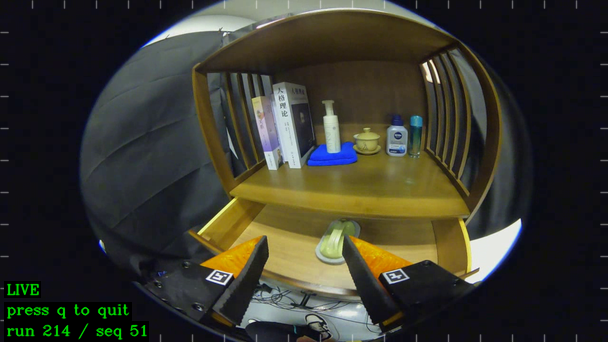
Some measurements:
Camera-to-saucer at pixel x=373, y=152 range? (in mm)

422

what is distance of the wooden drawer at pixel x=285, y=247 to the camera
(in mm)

315

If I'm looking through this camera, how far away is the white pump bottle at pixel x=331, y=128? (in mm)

415

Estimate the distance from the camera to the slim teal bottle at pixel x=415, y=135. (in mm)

347

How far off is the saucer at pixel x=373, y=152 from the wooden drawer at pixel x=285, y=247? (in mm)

373

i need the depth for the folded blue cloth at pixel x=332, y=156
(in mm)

402

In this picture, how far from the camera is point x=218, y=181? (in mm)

844

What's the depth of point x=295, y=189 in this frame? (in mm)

326

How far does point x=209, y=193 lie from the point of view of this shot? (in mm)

796

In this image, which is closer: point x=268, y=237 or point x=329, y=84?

point x=268, y=237

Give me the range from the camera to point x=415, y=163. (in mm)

347

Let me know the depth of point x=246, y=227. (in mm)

378

